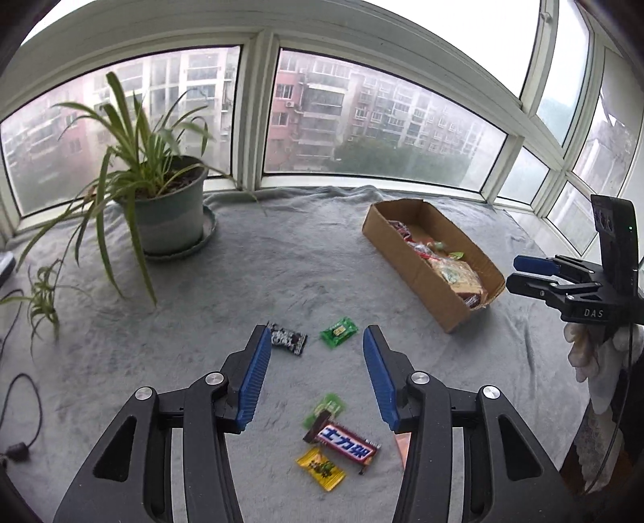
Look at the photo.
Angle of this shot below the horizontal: 43 degrees
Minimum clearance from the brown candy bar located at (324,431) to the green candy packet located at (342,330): 3 inches
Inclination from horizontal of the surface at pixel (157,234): 83 degrees
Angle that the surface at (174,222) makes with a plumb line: 9 degrees
